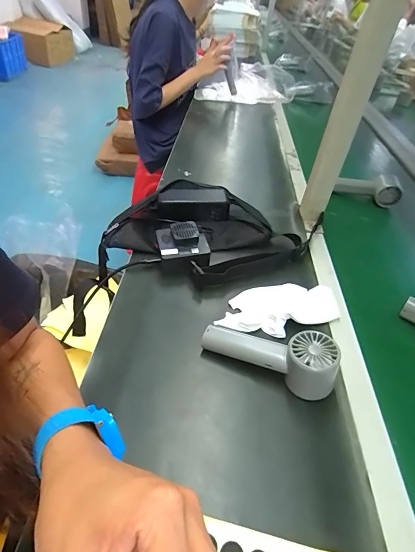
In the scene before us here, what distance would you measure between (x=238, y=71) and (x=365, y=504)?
142.6 cm

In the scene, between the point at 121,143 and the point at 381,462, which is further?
the point at 121,143

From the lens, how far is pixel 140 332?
1.476ft

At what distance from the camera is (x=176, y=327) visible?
46.5 centimetres

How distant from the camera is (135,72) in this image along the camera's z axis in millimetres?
1169

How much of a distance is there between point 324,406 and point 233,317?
15.8 centimetres

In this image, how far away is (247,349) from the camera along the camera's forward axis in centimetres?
39.9

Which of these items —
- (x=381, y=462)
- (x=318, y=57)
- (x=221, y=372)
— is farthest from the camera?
(x=318, y=57)

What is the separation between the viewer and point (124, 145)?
2231 mm

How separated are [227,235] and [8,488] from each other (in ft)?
1.570

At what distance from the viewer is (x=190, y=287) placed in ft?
1.681

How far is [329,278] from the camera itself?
517 mm

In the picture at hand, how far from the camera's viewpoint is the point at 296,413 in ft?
1.196

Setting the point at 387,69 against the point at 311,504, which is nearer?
the point at 311,504

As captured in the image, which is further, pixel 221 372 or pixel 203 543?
pixel 221 372

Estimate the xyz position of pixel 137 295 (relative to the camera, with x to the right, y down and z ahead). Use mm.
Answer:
(-104, 29, 502)

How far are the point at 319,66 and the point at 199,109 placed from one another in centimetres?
136.5

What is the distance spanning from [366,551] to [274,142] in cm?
97.1

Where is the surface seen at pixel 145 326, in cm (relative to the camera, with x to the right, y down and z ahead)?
(-8.5, 6.9, 46.0)

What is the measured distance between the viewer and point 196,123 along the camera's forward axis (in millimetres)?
1139

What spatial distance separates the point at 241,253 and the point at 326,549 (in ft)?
1.309

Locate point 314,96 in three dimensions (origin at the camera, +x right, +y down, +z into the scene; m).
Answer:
(0.439, -0.741, 1.383)

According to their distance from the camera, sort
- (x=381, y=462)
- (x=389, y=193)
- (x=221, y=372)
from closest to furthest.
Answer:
(x=381, y=462) < (x=221, y=372) < (x=389, y=193)
